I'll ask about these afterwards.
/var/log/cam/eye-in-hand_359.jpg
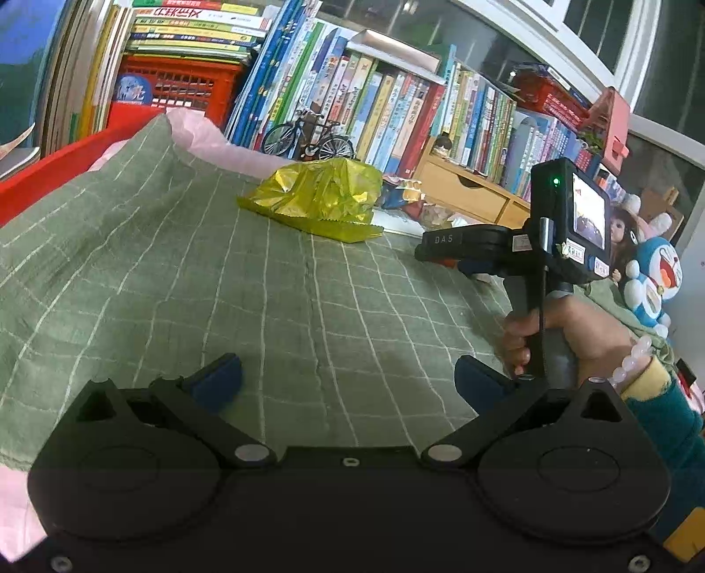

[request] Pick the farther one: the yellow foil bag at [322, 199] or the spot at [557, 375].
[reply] the yellow foil bag at [322, 199]
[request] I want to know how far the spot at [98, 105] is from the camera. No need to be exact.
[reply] ~33cm
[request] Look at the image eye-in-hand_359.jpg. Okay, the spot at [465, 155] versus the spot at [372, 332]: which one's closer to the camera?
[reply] the spot at [372, 332]
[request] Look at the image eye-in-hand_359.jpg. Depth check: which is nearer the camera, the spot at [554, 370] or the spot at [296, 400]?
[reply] the spot at [296, 400]
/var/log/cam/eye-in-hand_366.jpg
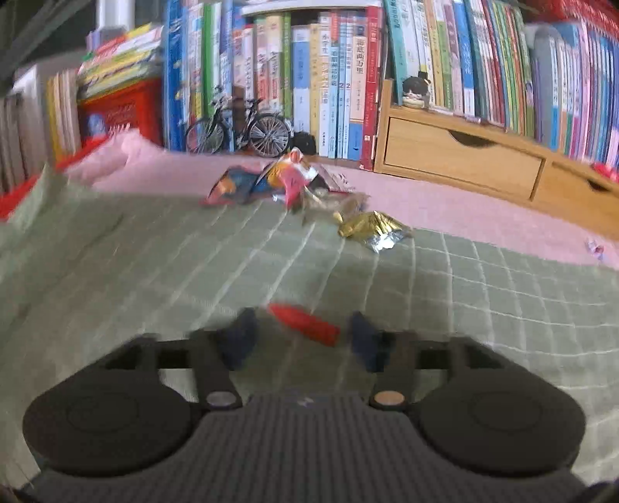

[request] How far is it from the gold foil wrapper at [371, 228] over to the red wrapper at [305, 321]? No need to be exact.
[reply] ~10cm
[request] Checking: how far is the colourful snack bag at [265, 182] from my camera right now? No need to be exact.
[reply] ~26cm
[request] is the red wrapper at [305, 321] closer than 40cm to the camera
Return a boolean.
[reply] true
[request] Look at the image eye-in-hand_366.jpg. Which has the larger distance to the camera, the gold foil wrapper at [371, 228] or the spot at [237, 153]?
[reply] the spot at [237, 153]
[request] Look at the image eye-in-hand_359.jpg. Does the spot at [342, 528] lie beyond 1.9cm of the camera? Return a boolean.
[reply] true
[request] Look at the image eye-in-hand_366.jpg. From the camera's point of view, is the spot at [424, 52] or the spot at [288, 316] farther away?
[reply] the spot at [424, 52]
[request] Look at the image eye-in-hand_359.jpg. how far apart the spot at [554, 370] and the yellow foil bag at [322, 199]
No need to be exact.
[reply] ~26cm
